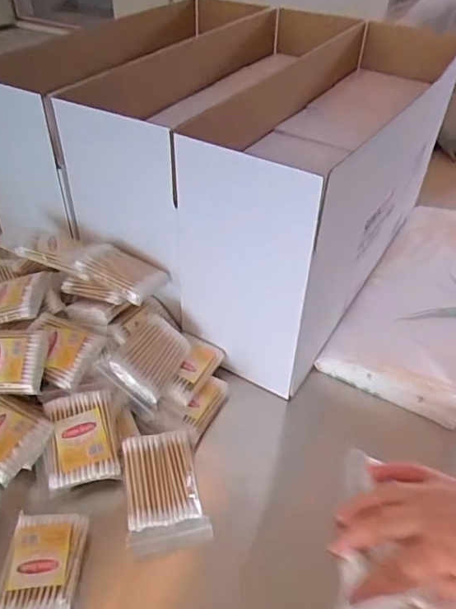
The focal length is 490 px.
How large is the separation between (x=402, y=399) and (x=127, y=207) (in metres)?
0.32

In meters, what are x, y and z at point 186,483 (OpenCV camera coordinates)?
(-0.034, 0.145, 0.399)

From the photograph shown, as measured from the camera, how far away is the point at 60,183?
483 mm

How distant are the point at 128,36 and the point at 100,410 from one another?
45.2 centimetres

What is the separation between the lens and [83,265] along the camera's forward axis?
450 millimetres

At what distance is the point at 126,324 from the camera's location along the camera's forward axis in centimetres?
46.7

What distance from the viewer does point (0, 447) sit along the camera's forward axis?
379 mm

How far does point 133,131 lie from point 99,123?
37 mm

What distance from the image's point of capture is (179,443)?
0.42 metres

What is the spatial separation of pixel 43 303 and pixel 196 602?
0.46 metres

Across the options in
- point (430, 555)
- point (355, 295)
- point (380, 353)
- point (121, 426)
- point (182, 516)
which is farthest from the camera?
point (355, 295)

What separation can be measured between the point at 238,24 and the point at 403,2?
1.71m

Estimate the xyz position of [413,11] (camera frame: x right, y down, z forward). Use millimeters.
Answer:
(684, -1083, 1838)

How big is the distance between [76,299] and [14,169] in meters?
0.15

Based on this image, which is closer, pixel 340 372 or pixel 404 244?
pixel 340 372

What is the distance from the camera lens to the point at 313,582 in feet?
2.17

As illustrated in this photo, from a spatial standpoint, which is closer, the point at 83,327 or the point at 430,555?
the point at 430,555

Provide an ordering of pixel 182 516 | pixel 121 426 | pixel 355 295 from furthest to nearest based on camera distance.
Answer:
pixel 355 295 > pixel 121 426 > pixel 182 516

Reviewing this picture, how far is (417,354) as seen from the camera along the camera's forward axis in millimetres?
498

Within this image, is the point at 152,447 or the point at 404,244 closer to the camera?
the point at 152,447

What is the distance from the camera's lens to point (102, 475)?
0.40 m

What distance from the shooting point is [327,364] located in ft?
1.67

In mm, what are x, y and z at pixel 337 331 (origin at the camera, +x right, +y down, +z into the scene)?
(116, 28, 531)
